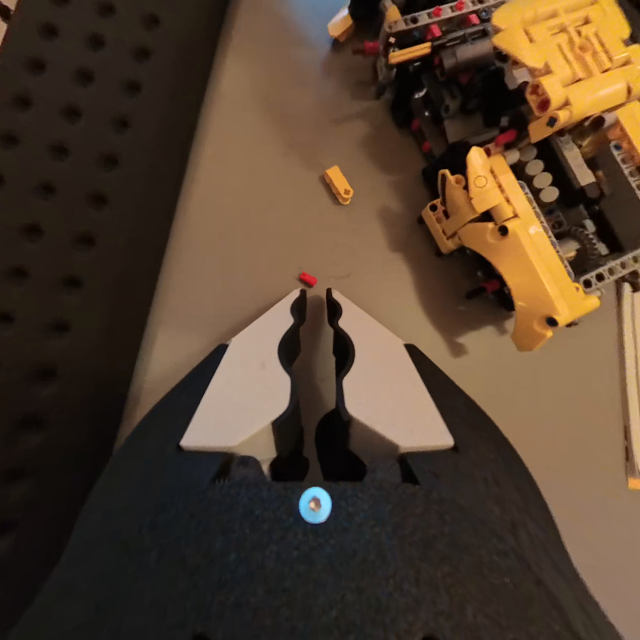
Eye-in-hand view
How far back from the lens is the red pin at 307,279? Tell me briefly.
155 mm, roughly.
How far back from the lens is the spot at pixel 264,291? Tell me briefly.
Its depth is about 157 mm.
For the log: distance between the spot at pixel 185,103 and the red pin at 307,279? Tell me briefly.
122 mm or so.
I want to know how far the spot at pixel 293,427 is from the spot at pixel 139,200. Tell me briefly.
Estimated: 139 mm.
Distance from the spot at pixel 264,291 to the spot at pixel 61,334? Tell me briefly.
About 96 mm.
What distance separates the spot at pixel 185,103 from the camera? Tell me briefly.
The camera is 153 mm from the spot at pixel 185,103.
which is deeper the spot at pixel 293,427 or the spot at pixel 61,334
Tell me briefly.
The farther one is the spot at pixel 61,334.
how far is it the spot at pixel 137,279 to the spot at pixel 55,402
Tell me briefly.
~66 mm
